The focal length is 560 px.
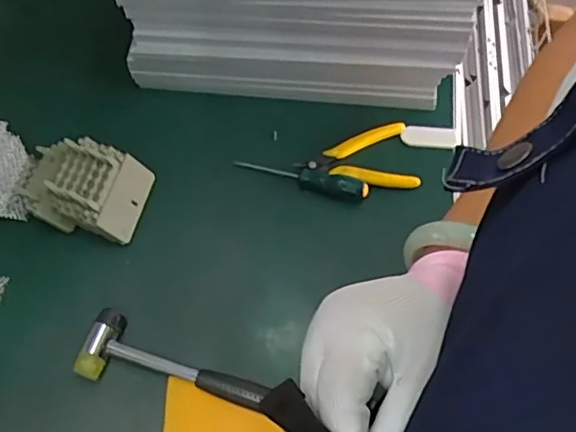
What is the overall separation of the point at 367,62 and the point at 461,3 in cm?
10.1

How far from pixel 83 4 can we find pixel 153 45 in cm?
20.9

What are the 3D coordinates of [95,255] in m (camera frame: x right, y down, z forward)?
(-0.189, 0.039, 0.539)

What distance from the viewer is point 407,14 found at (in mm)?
538

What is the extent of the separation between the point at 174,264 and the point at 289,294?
0.386ft

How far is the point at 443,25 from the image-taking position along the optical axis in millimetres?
544

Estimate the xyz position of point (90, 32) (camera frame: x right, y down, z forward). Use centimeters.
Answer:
(-25.1, -23.3, 70.8)

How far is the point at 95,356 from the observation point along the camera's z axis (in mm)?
464

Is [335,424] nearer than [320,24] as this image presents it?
Yes

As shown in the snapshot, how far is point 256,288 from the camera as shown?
55.0 cm

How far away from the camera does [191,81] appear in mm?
623

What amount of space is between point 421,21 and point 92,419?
46.5 centimetres

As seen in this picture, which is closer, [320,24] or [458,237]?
[458,237]

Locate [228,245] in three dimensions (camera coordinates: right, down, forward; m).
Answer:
(-0.061, 0.030, 0.565)

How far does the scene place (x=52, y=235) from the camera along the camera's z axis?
1.793 ft

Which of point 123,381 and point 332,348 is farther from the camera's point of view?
point 123,381

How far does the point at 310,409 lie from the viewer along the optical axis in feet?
0.847

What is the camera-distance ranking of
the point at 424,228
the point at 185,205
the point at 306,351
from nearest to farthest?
the point at 306,351, the point at 424,228, the point at 185,205

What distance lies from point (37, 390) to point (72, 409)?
3.8 centimetres

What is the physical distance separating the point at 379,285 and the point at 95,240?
0.346 meters

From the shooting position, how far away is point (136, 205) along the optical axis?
1.810 ft

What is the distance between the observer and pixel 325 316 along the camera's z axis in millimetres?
283

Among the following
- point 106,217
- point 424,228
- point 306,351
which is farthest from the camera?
point 106,217
